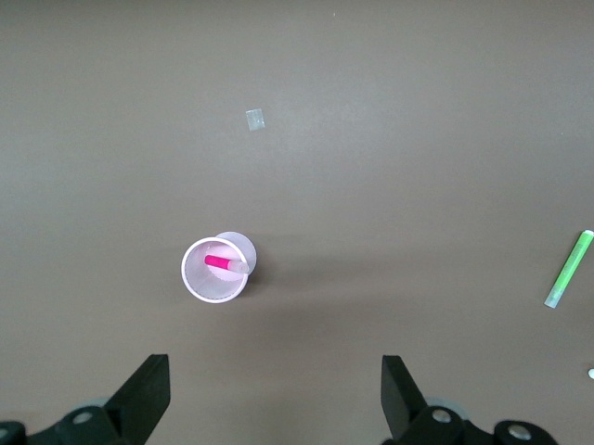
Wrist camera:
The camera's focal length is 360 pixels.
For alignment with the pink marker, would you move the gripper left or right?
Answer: left
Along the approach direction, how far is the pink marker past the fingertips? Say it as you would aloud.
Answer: thirty centimetres
